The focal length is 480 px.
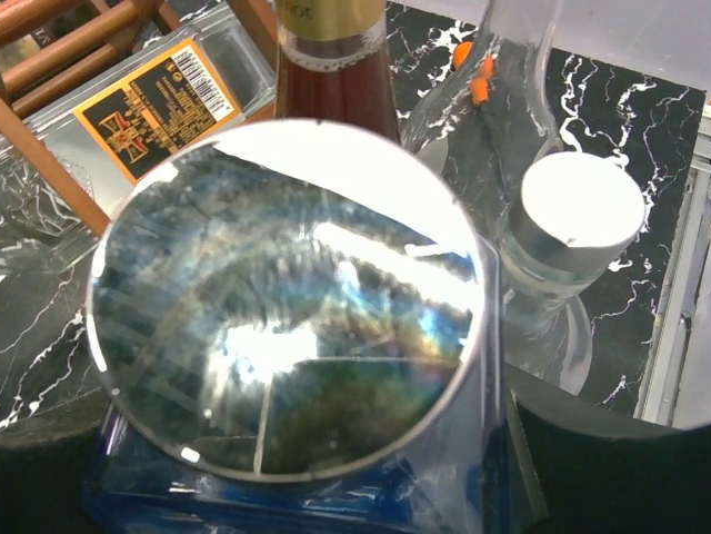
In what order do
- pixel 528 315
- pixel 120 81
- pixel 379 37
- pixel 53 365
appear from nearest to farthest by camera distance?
pixel 379 37
pixel 528 315
pixel 120 81
pixel 53 365

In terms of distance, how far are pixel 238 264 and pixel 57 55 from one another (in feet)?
0.938

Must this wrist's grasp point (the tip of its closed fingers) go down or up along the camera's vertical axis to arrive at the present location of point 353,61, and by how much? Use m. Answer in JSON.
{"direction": "up", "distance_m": 0.077}

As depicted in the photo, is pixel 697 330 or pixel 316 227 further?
pixel 697 330

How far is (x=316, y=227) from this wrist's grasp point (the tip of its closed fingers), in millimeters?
80

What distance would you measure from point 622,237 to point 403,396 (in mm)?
90

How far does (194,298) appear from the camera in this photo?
7.0 centimetres

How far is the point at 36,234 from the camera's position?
0.720ft

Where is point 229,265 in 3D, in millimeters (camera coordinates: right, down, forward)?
(-19, 0, 71)

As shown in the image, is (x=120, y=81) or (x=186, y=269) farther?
(x=120, y=81)

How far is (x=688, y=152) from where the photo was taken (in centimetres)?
44.7

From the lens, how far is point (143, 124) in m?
0.238

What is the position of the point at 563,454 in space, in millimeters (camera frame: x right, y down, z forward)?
(28, 25, 65)

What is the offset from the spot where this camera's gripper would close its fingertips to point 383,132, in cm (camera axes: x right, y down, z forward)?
(1.8, -6.5, 1.1)

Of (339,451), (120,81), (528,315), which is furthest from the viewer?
(120,81)

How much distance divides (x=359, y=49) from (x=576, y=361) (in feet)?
0.509

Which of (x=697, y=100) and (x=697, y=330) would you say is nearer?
(x=697, y=330)

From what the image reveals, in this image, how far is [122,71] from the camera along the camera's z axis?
0.775 feet

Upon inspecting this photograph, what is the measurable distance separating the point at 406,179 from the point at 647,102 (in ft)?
1.660

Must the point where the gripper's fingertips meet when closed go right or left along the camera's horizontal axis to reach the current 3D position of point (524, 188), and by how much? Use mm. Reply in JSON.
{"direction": "right", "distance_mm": 55}

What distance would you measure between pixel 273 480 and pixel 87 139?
22.2 centimetres

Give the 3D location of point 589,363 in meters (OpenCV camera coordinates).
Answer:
(0.101, 0.042, 0.212)

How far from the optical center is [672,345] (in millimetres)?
386

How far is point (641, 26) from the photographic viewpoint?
0.467 metres

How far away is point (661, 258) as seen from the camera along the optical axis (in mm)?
397

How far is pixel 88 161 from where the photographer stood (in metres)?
0.227

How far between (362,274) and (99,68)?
29.6cm
